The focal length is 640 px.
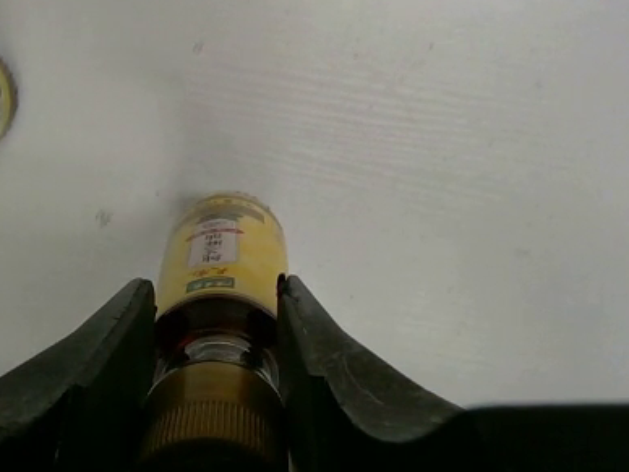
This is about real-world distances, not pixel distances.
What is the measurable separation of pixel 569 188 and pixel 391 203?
80 millimetres

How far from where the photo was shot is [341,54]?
0.27m

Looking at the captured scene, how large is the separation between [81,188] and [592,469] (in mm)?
260

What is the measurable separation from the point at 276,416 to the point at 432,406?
41mm

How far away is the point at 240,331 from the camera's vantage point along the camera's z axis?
0.14 metres

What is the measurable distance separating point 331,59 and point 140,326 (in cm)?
17.9

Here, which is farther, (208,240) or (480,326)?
(480,326)

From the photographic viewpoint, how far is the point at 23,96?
25.0 centimetres

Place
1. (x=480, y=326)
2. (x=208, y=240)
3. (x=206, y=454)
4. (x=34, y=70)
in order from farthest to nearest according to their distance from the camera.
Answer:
1. (x=480, y=326)
2. (x=34, y=70)
3. (x=208, y=240)
4. (x=206, y=454)

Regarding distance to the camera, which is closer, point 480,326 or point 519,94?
point 519,94

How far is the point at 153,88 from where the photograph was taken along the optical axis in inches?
10.13

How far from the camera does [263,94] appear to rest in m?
0.27

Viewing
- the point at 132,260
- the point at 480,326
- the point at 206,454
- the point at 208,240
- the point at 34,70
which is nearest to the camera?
the point at 206,454

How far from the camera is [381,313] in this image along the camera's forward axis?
0.30 meters

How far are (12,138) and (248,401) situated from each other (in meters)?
0.20

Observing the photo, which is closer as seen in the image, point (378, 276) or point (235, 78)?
point (235, 78)

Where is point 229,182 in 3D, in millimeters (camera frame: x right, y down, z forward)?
(-37, -23, 274)

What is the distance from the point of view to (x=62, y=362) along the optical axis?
9.1 centimetres

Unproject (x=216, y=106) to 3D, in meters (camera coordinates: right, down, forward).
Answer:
(-0.041, -0.054, 0.263)

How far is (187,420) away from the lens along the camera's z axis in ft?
0.34

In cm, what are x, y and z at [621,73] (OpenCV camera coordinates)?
(13.0, -6.9, 28.5)

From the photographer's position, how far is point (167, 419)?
0.341ft

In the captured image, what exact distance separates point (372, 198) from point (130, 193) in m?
0.10
